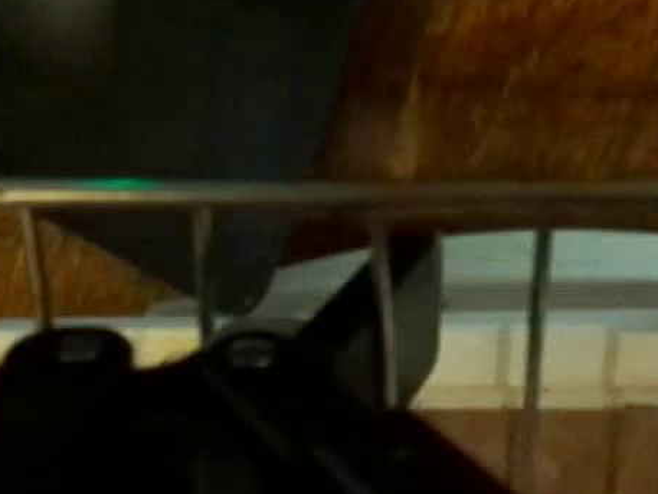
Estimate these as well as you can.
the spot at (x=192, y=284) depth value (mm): 196
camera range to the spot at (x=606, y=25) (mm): 182
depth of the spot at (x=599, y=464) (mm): 215
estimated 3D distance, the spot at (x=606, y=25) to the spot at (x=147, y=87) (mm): 81
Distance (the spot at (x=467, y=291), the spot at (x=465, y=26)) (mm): 48
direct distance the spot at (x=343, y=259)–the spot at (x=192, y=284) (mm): 28
